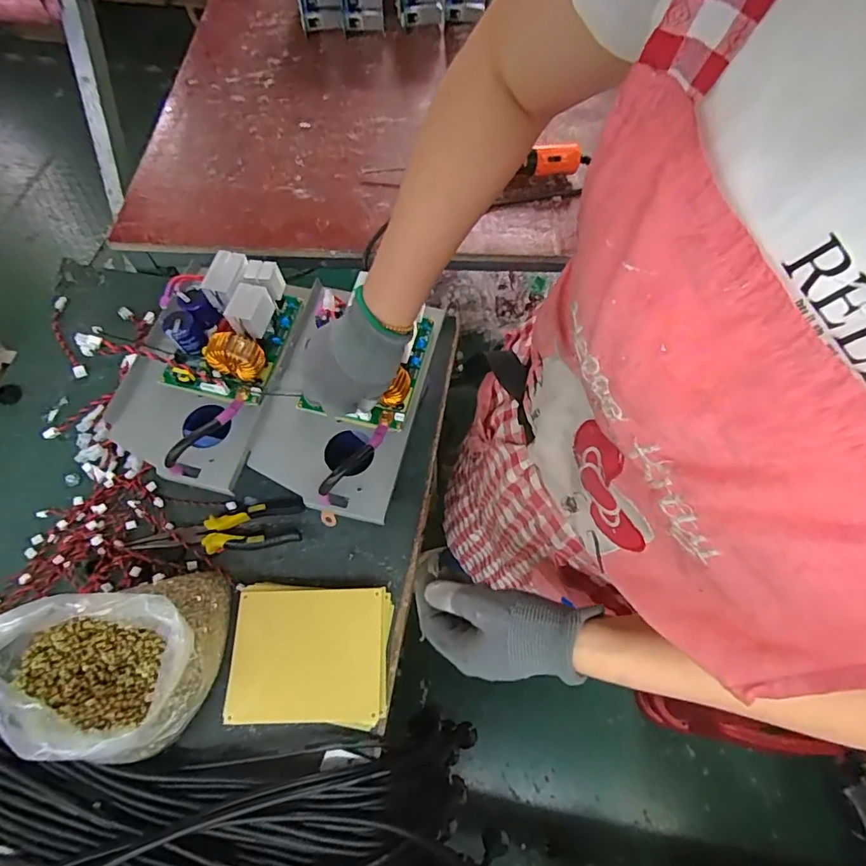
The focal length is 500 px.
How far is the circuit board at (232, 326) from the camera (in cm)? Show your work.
Opposite edges: (229, 251), (229, 399)
Real size across the line of sight: about 16.8 cm
Size in pixels = 399 - 251 = 148 px
Depth = focal length * real size / size in pixels = 500 * 16.8 / 148 = 56.8 cm
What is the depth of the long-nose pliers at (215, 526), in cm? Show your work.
Opposite edges: (133, 550), (297, 528)
Real size across the line of sight: about 19.2 cm
Size in pixels = sqrt((297 - 133)^2 + (550 - 528)^2) = 165 px
Depth = focal length * real size / size in pixels = 500 * 19.2 / 165 = 58.2 cm
